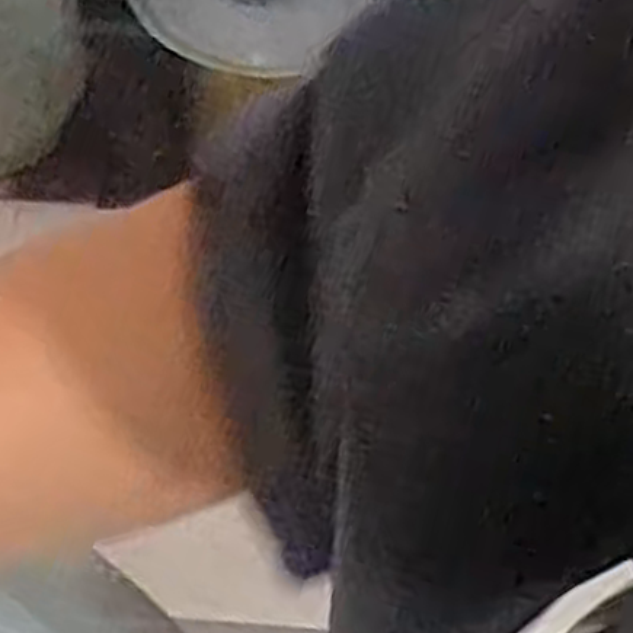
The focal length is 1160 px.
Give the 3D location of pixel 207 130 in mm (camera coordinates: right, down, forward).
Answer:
(-142, -243, 1502)

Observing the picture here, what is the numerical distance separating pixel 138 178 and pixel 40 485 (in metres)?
1.36

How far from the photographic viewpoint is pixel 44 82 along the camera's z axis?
1.44 m

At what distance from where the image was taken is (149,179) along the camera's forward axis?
159.2 cm

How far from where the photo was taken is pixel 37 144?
1537 mm

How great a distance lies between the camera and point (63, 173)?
1.59 meters

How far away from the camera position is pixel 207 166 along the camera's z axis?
5.071 ft

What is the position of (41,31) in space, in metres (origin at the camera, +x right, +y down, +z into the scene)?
(-0.333, -0.345, 1.380)

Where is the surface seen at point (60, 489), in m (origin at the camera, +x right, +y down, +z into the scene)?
(-0.059, 0.040, 0.268)

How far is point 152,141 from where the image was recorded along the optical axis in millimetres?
1550

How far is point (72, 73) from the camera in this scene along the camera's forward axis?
1.44 meters

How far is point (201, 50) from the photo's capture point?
138.2 centimetres

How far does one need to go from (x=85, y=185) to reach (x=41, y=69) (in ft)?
0.72

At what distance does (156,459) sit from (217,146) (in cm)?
127.3

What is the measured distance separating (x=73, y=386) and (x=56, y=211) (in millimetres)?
1417

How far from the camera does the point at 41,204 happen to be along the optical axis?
1.62 m

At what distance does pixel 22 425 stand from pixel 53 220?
1.42m

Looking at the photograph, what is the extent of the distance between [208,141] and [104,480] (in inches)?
50.36
